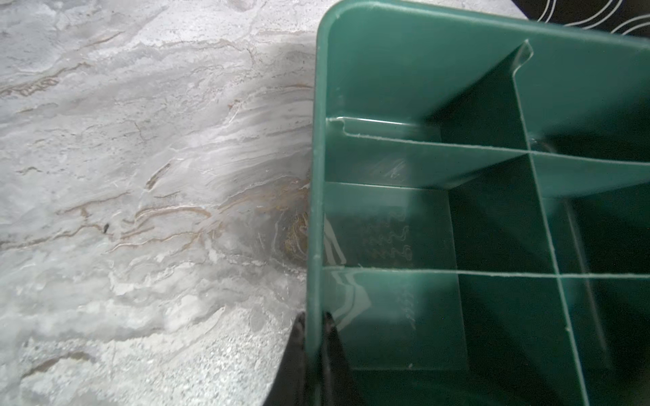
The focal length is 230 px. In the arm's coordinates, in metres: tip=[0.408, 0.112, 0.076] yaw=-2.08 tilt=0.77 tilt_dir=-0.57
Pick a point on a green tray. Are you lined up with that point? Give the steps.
Green tray: at (317, 176)
Spot straight below the gripper: (311, 327)
Error right in the picture ~ 0.001 m
Error up in the picture ~ 0.052 m
Picture right, in the arm's axes = (cos(yaw), sin(yaw)) = (cos(-2.08), sin(-2.08)) = (-0.487, -0.873)
Picture up, in the arm's axes = (-sin(yaw), cos(yaw)) = (0.873, -0.487)
Move = error right * picture right + error up * picture up = 0.001 * (-0.487, -0.873) + 0.052 * (0.873, -0.487) = (0.045, -0.026) m
Target = tip + move = (0.408, 0.112) + (0.045, -0.026) = (0.453, 0.086) m
Distance to move = sqrt(0.045**2 + (-0.026)**2) = 0.052 m
Lined up (within 0.02 m)? 0.052 >= 0.02, so no
